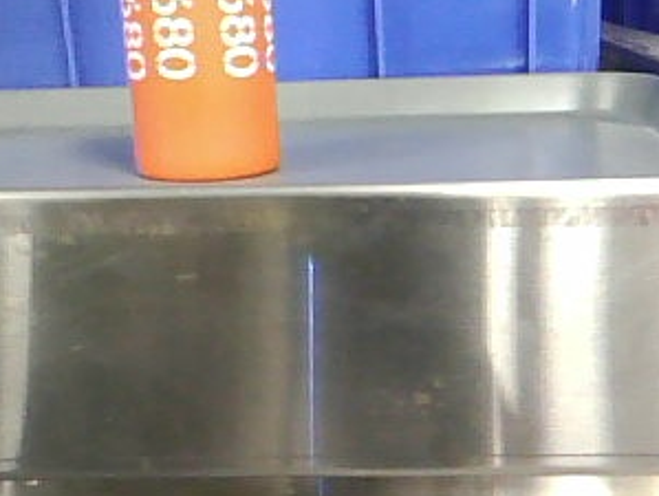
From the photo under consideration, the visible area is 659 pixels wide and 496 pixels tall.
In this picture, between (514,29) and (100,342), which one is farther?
(514,29)

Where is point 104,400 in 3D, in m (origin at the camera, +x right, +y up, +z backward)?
(-0.051, -0.034, -0.247)

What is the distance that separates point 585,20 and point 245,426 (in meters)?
0.33

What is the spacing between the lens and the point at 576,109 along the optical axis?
0.50 m

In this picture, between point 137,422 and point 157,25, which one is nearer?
point 137,422

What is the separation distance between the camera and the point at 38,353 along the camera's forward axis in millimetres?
245

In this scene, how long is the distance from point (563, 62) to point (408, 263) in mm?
296

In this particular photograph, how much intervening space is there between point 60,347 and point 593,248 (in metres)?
0.12

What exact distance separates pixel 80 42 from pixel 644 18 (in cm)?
44.2

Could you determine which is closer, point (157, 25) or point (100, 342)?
point (100, 342)

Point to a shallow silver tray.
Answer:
(571, 142)

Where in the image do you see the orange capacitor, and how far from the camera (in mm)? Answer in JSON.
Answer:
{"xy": [199, 38], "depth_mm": 329}

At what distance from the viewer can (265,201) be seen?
23.2 cm

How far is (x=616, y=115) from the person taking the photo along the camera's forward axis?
1.574 ft

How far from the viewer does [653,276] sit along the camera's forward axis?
0.758 feet

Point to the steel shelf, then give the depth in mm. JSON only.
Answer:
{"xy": [353, 347], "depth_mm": 241}

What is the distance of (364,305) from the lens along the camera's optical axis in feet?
0.78

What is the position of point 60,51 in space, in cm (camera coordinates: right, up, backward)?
(-12.3, 9.0, -51.1)

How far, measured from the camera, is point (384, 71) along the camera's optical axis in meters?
0.51

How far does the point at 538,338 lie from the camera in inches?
9.37
